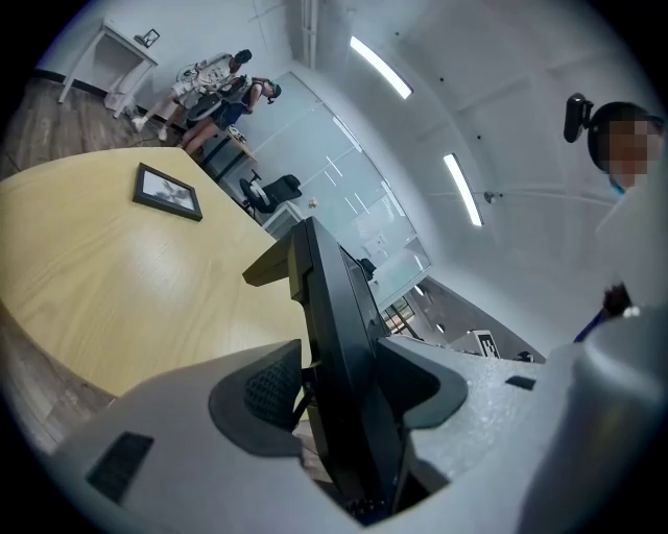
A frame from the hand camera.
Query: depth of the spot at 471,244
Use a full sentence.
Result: The picture puts the spot at 471,244 at a depth of 2.81m.
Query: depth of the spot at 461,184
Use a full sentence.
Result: The picture puts the spot at 461,184 at a depth of 1.75m.
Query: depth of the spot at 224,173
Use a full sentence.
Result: The picture puts the spot at 224,173 at a depth of 2.07m.
